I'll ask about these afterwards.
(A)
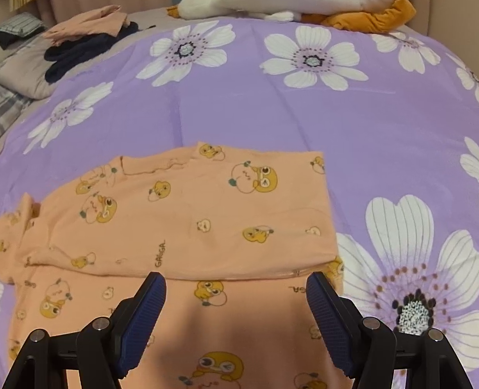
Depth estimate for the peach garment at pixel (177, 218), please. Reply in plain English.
0.217 m or so.
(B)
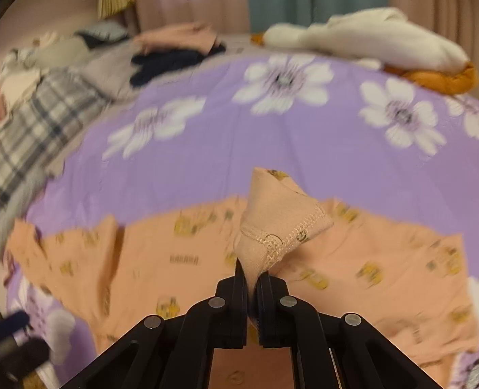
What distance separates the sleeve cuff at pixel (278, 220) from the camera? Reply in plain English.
I'd estimate 0.115 m.
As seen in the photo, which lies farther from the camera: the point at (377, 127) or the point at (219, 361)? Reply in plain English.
The point at (377, 127) is further away.
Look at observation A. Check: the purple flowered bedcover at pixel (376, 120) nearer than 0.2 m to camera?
no
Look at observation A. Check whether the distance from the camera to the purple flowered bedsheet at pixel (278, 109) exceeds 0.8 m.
no
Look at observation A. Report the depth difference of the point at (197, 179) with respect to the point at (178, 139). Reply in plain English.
Looks like -0.063 m.
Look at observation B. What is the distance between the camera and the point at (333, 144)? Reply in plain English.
It's roughly 0.295 m from the lens.
